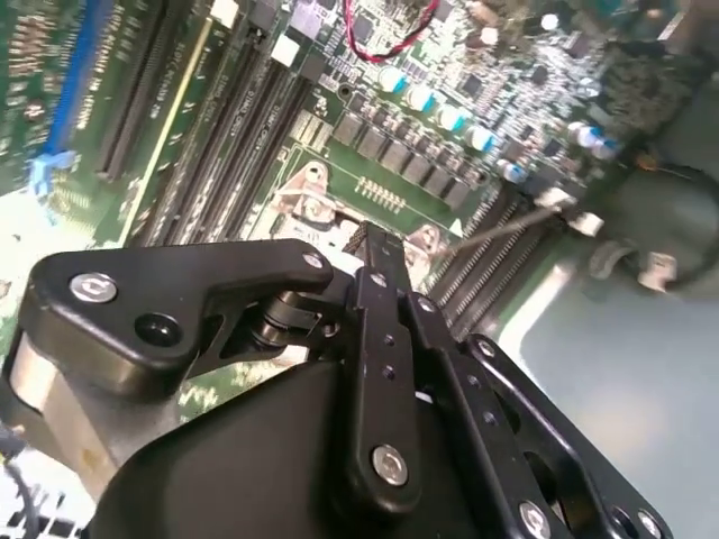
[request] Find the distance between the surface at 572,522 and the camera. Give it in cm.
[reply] 8.3 cm.
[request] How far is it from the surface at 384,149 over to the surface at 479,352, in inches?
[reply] 3.5 in.
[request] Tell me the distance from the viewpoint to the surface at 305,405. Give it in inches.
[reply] 3.0 in.
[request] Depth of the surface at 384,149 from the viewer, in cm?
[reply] 17.0 cm.
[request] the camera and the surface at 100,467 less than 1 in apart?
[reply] No.
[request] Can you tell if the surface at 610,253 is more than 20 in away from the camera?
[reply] No.
